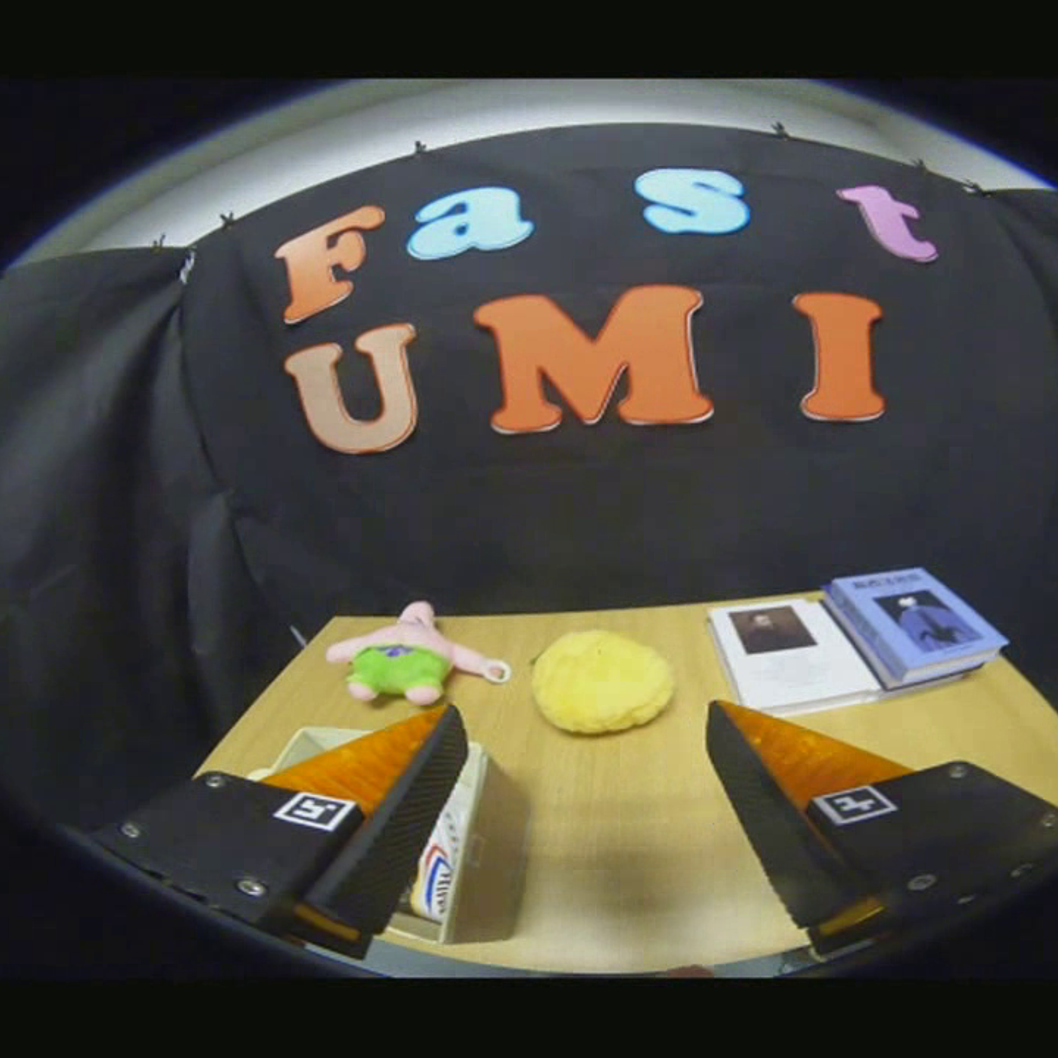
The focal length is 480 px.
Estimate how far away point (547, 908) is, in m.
0.294
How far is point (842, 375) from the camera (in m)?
0.683
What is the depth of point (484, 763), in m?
0.319
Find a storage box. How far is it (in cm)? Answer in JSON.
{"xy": [485, 803], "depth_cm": 29.7}
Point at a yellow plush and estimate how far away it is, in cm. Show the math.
Position in the image: (603, 673)
Edges: (532, 681), (673, 681)
Apparent size = 673 - 532 = 141 px
True size ≈ 15.5 cm
Depth = focal length · true size / apparent size = 480 · 15.5 / 141 = 52.8 cm
